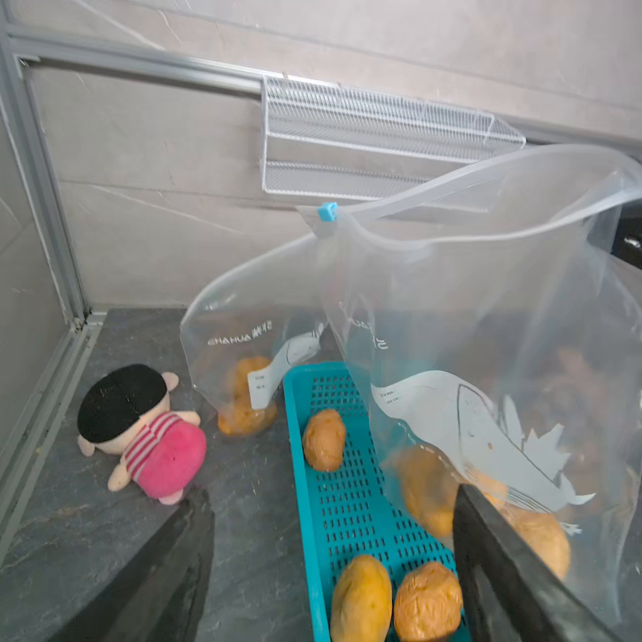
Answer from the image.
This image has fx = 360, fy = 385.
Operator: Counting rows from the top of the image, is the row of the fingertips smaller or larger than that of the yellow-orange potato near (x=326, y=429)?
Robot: Larger
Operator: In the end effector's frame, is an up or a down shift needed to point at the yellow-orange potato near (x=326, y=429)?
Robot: Down
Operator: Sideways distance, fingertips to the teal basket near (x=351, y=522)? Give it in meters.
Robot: 0.023 meters to the right
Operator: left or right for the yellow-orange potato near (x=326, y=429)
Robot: Left
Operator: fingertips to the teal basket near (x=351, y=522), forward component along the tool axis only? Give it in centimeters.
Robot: 24.5 centimeters
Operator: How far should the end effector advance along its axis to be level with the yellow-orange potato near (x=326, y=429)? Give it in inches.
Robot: 12.9 inches
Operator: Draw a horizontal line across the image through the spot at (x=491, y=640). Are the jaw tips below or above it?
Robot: Above
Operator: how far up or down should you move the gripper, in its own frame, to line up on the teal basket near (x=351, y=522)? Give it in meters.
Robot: 0.372 meters down
